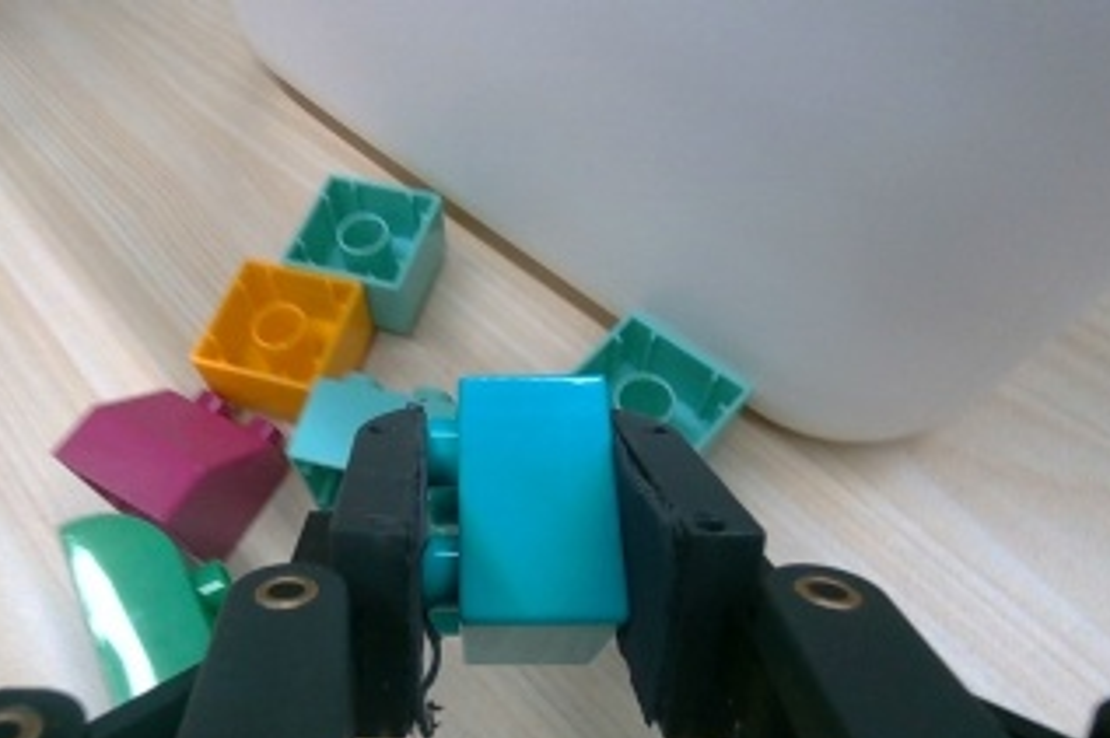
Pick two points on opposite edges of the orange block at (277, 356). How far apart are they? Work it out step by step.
True span ≈ 3.7 cm
Endpoints: (249, 409), (323, 274)
Apparent span = √((323 − 249)² + (409 − 274)²) = 154 px
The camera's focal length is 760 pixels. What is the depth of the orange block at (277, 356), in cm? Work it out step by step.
Depth = focal length × true span / apparent span = 760 × 3.7 / 154 = 18.3 cm
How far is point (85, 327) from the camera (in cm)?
21.1
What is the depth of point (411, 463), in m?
0.088
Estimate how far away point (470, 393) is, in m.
0.105
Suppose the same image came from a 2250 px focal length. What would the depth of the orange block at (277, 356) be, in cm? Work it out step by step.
Depth = focal length × true span / apparent span = 2250 × 3.7 / 154 = 54.1 cm
